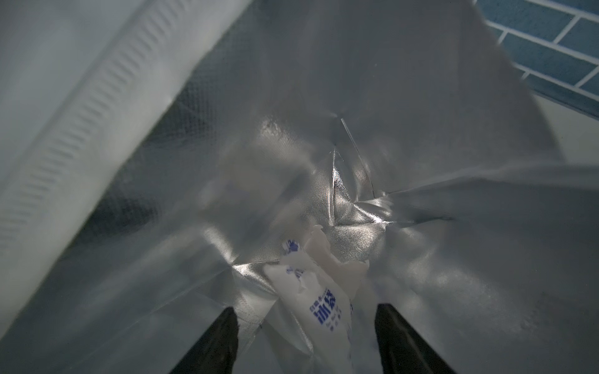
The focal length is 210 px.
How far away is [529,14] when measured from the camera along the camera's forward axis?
11.99 inches

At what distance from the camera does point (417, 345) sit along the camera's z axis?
2.70 inches

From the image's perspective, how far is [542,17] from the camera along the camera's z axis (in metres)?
0.299

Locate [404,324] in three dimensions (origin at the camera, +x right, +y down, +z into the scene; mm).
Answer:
(38, 45, 79)

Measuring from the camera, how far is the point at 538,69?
0.336 metres

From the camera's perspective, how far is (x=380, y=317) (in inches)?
3.49

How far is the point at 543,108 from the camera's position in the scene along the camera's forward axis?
0.329m

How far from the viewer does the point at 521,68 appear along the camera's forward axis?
35.0 centimetres

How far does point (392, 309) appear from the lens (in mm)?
86

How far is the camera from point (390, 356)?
8.1 cm

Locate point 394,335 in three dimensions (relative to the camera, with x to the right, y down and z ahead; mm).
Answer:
(33, 48, 76)

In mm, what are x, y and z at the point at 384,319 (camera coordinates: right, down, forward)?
(33, 48, 86)
